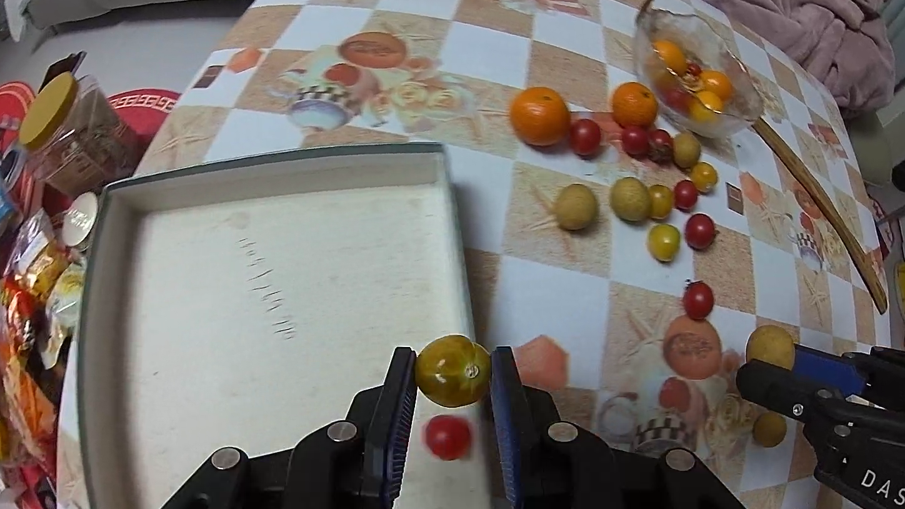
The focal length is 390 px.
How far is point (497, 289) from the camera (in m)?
0.20
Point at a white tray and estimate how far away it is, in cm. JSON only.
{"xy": [263, 282], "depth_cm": 18.5}
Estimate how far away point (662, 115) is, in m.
0.26
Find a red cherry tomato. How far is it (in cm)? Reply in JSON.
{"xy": [449, 437], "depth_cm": 15.7}
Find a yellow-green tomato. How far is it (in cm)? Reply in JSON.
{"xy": [454, 371], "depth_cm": 11.1}
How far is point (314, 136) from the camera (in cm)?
22.4
